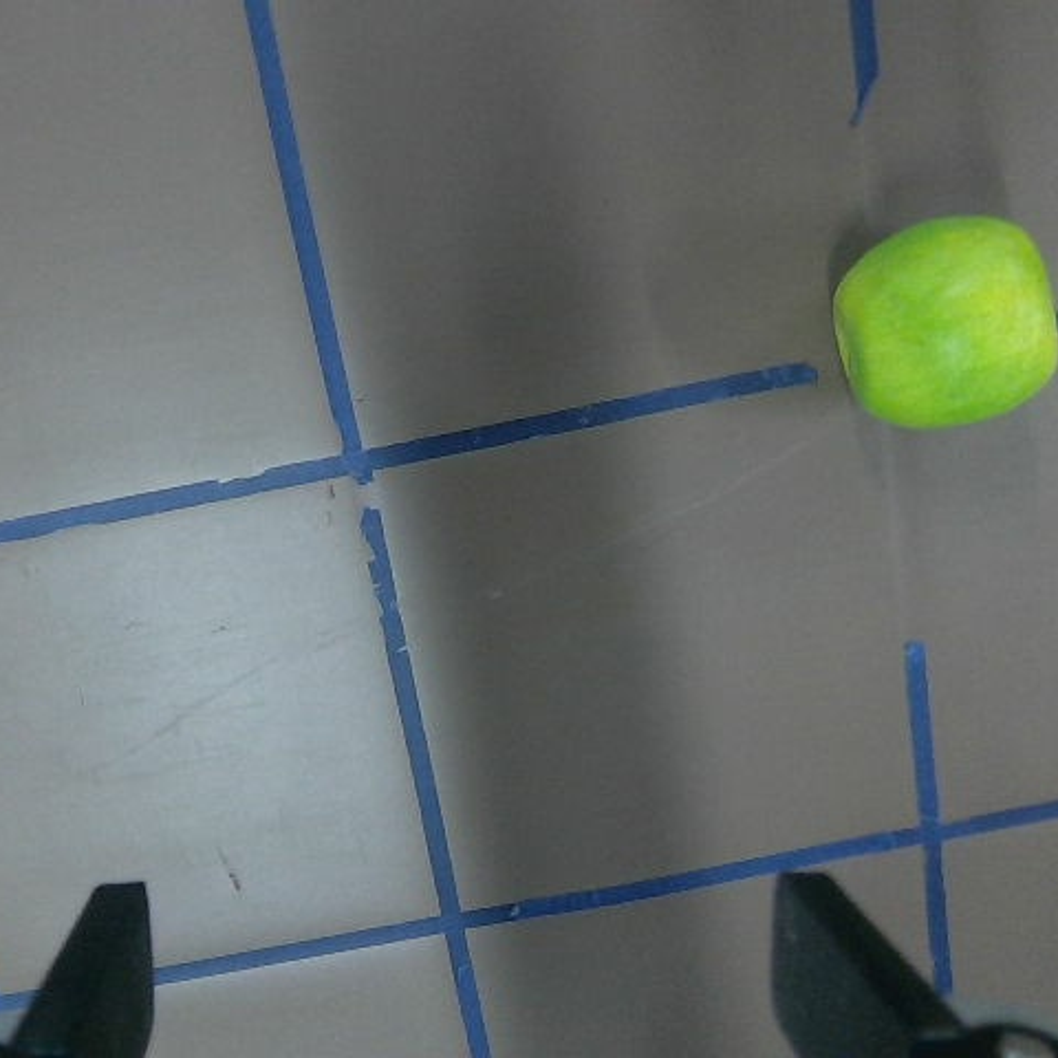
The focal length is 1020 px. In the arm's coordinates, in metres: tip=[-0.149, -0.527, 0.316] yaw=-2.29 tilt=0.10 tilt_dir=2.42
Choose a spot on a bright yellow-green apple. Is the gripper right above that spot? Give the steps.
Bright yellow-green apple: at (946, 318)
Spot straight below the gripper: (403, 516)
Error right in the picture ≈ 0.206 m
Error up in the picture ≈ 0.088 m
Picture right, in the arm's axes = (cos(yaw), sin(yaw)) = (cos(-2.29), sin(-2.29)) = (-0.659, -0.752)
Picture up, in the arm's axes = (-sin(yaw), cos(yaw)) = (0.752, -0.659)
Move = error right × picture right + error up × picture up = 0.206 × (-0.659, -0.752) + 0.088 × (0.752, -0.659) = (-0.070, -0.213) m
Goal = tip + move = (-0.149, -0.527) + (-0.070, -0.213) = (-0.219, -0.740) m
Length of the move = √((-0.070)² + (-0.213)²) = 0.224 m
Lined up (within 0.02 m)? 0.224 ≥ 0.02, so no
